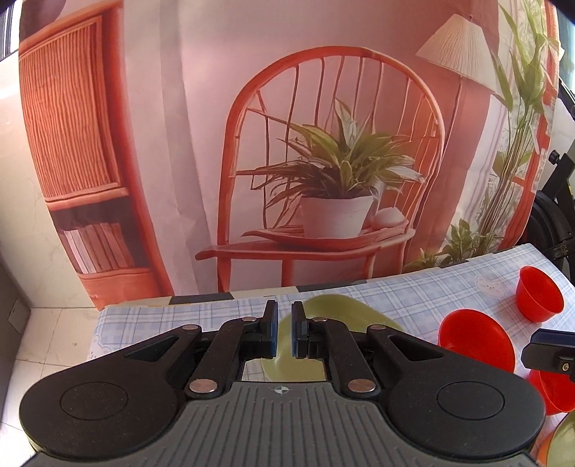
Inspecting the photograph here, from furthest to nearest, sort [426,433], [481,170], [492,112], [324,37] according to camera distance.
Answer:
[481,170] → [492,112] → [324,37] → [426,433]

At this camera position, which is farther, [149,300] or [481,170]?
[481,170]

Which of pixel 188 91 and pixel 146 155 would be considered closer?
pixel 188 91

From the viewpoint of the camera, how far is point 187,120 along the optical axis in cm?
32.1

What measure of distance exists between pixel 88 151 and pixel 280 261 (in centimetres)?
38.9

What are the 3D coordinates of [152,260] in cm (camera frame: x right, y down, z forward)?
(-23.0, 3.2, 44.0)

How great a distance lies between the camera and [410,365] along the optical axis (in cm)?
6.2

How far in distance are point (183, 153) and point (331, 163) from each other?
8.80 inches

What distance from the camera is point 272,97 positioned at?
1.067ft

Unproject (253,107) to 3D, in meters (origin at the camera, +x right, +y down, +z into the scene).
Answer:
(-0.038, -0.183, 0.329)

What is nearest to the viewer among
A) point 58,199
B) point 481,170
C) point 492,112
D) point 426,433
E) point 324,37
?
point 426,433

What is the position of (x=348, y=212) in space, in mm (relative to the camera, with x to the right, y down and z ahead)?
(117, -53, 465)

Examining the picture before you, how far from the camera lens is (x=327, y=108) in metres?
0.35

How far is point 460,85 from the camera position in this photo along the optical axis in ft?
1.13

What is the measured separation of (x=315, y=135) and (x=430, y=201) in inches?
12.35

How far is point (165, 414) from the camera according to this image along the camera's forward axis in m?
0.05

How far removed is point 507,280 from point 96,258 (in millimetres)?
771

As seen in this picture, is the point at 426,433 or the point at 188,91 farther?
the point at 188,91

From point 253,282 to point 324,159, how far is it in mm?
279

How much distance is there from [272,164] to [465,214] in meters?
0.51

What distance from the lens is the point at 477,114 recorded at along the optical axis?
0.39 metres

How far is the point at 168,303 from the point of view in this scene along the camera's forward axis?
34.2cm

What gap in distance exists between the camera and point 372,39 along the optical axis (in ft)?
0.94
